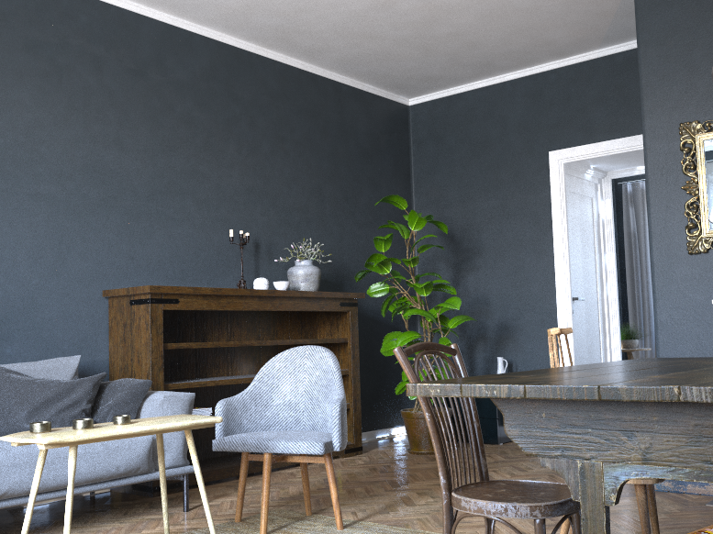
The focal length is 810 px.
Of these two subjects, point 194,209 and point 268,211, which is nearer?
point 194,209

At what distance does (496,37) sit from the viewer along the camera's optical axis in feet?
19.6

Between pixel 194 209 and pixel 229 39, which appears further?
pixel 229 39

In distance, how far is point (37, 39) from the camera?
462cm

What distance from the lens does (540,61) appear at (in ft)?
21.4

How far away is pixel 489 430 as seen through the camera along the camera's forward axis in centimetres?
618

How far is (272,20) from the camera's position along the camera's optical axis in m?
5.51

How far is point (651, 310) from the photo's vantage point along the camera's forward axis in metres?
10.6

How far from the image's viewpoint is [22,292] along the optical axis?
443 cm

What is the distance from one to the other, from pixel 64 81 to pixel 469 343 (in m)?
3.87

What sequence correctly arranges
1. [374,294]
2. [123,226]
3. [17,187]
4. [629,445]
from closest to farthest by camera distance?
1. [629,445]
2. [17,187]
3. [123,226]
4. [374,294]

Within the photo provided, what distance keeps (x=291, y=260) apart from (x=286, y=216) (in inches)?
12.8

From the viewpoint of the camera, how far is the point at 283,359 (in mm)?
3962

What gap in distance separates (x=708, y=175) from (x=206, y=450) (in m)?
3.49

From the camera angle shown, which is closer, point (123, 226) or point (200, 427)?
point (200, 427)

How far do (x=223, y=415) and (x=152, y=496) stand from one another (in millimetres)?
1042

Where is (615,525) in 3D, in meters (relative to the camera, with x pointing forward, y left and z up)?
(3.50, -1.11, -1.11)

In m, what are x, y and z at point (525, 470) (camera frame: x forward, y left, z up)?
(4.98, -1.03, -1.24)

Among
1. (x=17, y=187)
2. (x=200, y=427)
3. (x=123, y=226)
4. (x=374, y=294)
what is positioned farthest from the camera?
(x=374, y=294)

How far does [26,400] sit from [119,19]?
252 cm

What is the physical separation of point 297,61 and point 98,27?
176 centimetres

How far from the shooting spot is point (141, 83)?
203 inches

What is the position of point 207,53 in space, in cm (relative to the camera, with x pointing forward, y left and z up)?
(562, 103, 147)
